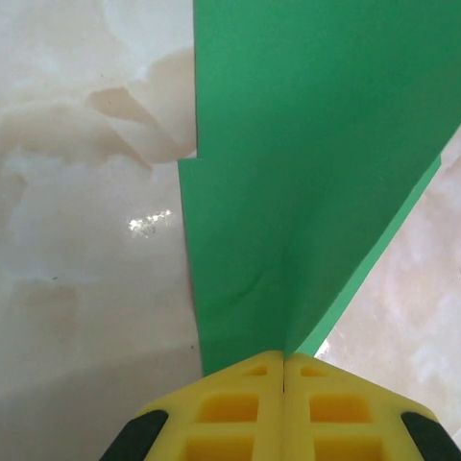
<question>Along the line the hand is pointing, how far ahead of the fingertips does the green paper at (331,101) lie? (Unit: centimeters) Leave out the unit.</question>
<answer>5.9</answer>
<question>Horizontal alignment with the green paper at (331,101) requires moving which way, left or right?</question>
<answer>right</answer>
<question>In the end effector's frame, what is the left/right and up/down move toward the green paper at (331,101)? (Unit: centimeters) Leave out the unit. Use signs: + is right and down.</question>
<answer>[1.5, -5.7]</answer>
